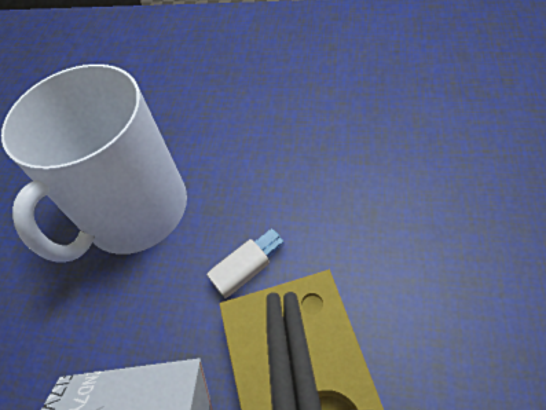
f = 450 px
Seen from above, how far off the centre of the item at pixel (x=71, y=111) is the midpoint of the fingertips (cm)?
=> 17
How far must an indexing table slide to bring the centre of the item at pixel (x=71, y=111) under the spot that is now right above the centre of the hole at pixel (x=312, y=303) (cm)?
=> 15
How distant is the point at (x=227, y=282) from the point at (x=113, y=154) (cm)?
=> 10
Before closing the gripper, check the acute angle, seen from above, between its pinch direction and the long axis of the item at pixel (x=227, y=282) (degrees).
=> 36
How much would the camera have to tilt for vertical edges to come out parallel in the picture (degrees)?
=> 58
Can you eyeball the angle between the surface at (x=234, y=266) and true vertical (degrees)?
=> 90
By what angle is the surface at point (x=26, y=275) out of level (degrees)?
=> 0
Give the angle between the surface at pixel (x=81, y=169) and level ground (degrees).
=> 90
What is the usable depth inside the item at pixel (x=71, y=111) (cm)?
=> 10
